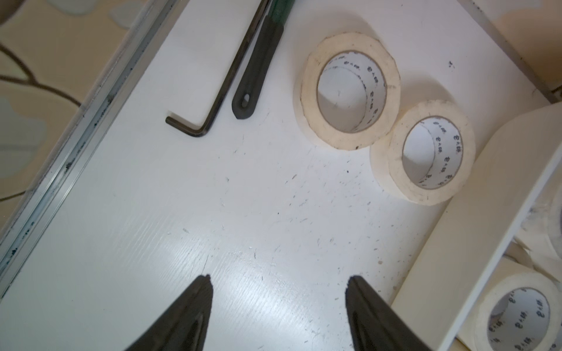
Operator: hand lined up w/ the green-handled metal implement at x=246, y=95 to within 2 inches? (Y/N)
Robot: N
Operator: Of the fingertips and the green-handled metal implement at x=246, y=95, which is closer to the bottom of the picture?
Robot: The fingertips are closer to the bottom edge than the green-handled metal implement at x=246, y=95.
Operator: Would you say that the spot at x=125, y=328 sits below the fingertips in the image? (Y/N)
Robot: Y.
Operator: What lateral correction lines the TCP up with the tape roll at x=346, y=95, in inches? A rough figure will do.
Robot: Maybe 3 inches right.
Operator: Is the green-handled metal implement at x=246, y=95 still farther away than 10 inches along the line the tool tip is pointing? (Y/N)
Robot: N
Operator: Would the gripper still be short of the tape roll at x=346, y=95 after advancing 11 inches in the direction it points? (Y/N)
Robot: N
